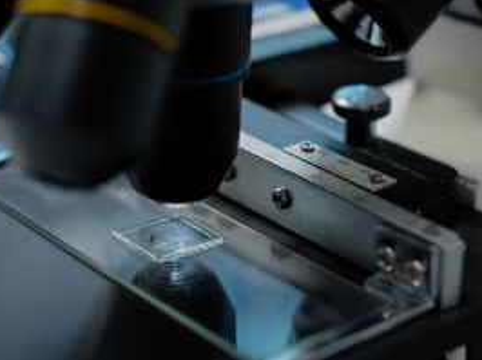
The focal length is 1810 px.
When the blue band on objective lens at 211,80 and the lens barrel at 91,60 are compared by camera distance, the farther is the blue band on objective lens.
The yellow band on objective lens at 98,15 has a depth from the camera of 24.4cm.
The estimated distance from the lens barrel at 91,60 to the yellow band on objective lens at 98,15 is 0.7cm.
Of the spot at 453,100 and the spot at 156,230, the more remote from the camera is the spot at 453,100.
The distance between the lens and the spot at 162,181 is 29.1cm.
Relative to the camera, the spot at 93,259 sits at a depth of 32.3cm.
